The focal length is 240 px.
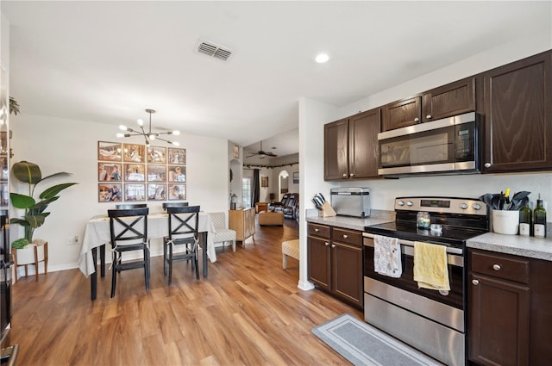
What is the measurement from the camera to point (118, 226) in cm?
296

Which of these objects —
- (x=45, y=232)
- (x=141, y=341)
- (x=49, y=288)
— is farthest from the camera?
(x=45, y=232)

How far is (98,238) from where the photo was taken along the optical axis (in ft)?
9.36

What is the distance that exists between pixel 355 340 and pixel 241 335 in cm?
98

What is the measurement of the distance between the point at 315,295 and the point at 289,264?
1.17 meters

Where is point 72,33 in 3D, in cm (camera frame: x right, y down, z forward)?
(-153, -112, 177)

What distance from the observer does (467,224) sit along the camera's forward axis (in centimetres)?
210

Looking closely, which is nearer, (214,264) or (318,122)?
(318,122)

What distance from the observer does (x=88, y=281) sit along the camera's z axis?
3.30 metres

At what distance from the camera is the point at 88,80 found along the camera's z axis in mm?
2525

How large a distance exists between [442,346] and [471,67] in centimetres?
237

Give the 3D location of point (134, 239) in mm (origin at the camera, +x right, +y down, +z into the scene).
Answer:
(-1821, 731, 3033)

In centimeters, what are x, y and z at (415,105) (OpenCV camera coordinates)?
(136, -76, 231)

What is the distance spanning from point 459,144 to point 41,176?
5.36 meters

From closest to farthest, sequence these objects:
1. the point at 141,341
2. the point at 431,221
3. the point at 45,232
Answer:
the point at 141,341
the point at 431,221
the point at 45,232

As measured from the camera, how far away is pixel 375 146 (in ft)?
8.77

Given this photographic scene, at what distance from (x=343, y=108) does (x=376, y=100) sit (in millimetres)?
507

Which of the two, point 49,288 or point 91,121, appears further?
point 91,121

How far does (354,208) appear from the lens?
296 cm

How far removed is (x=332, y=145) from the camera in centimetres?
315

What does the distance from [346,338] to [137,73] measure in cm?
317

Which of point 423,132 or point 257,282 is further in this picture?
point 257,282

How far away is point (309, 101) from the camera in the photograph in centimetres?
312
